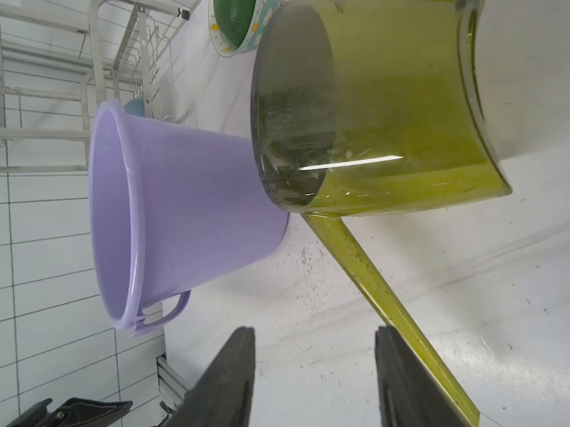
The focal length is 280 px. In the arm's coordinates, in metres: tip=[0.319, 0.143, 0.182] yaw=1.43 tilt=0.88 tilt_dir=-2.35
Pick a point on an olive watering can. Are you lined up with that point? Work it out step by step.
Olive watering can: pixel (369, 135)
Going straight down, the gripper lands at: (467, 255)
Gap right in the image ≈ -0.028 m
Gap up in the image ≈ 0.077 m
Image right, in the arm's axes = (cos(yaw), sin(yaw)) = (cos(1.43), sin(1.43)) = (0.140, 0.990)
Image up, in the arm's axes = (-sin(yaw), cos(yaw)) = (-0.990, 0.140)
Move = gap right * image right + gap up * image up = -0.028 * (0.140, 0.990) + 0.077 * (-0.990, 0.140) = (-0.080, -0.017) m
Target = tip + move = (0.319, 0.143) + (-0.080, -0.017) = (0.239, 0.126) m
Length of the move = sqrt((-0.080)^2 + (-0.017)^2) = 0.082 m
Lined up (within 0.02 m)? 0.082 >= 0.02, so no
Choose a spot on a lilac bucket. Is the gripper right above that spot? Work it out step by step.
Lilac bucket: pixel (185, 218)
Going straight down, the gripper lands at: (467, 255)
Gap right in the image ≈ -0.184 m
Gap up in the image ≈ 0.020 m
Image right, in the arm's axes = (cos(yaw), sin(yaw)) = (cos(1.43), sin(1.43)) = (0.140, 0.990)
Image up, in the arm's axes = (-sin(yaw), cos(yaw)) = (-0.990, 0.140)
Move = gap right * image right + gap up * image up = -0.184 * (0.140, 0.990) + 0.020 * (-0.990, 0.140) = (-0.046, -0.179) m
Target = tip + move = (0.319, 0.143) + (-0.046, -0.179) = (0.273, -0.036) m
Length of the move = sqrt((-0.046)^2 + (-0.179)^2) = 0.185 m
Lined up (within 0.02 m)? 0.185 >= 0.02, so no
